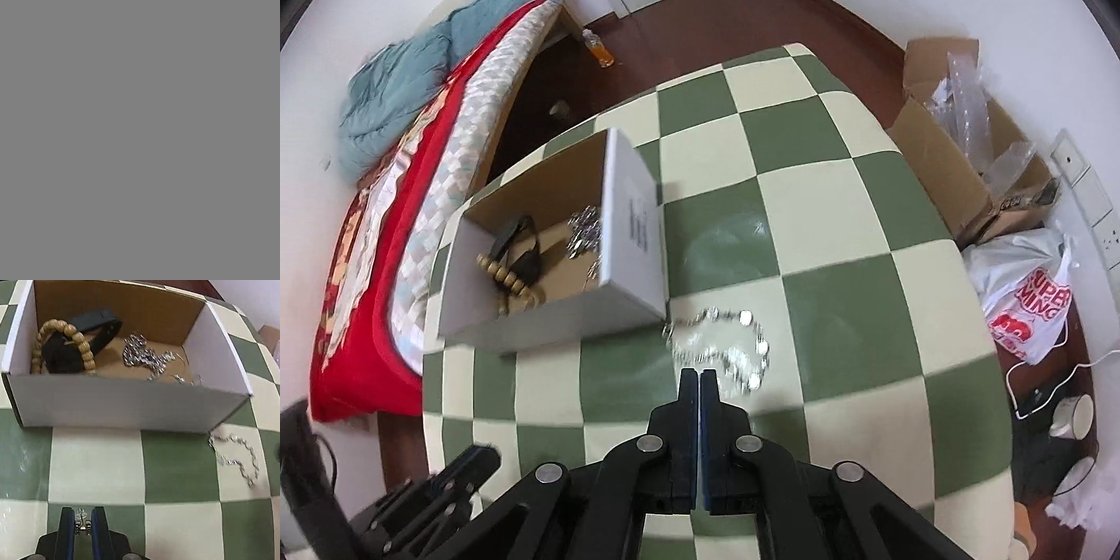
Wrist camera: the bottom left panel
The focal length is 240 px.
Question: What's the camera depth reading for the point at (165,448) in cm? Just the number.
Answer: 21.1

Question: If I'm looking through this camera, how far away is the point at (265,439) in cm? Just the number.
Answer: 26.0

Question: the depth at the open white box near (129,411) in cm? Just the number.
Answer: 18.0

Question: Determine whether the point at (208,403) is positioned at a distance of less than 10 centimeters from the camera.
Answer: no

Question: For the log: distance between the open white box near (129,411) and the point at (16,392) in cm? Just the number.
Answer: 8.3

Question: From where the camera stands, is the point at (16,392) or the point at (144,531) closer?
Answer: point at (16,392)

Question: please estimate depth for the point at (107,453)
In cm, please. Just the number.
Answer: 19.1

